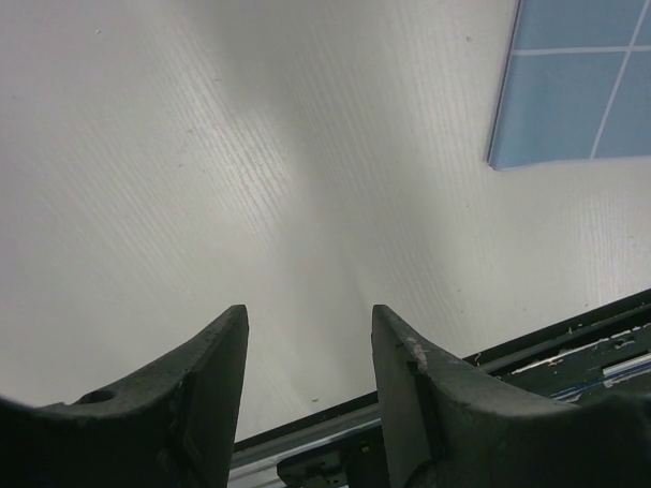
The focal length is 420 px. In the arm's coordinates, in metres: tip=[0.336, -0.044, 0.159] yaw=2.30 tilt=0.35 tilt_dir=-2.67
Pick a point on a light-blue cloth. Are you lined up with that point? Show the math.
Light-blue cloth: at (576, 97)
Spot straight below the gripper: (288, 173)
Offset right in the picture: about 0.187 m
Offset up in the picture: about 0.044 m
Picture right, in the arm's axes = (cos(yaw), sin(yaw)) = (cos(2.30), sin(2.30)) = (-0.666, 0.746)
Picture up, in the arm's axes = (-sin(yaw), cos(yaw)) = (-0.746, -0.666)
Move = offset right * picture right + offset up * picture up = 0.187 * (-0.666, 0.746) + 0.044 * (-0.746, -0.666) = (-0.157, 0.110) m
Target = tip + move = (0.336, -0.044) + (-0.157, 0.110) = (0.179, 0.066) m
Distance to move = sqrt((-0.157)^2 + 0.110^2) = 0.192 m
Lined up (within 0.02 m)? 0.192 >= 0.02, so no
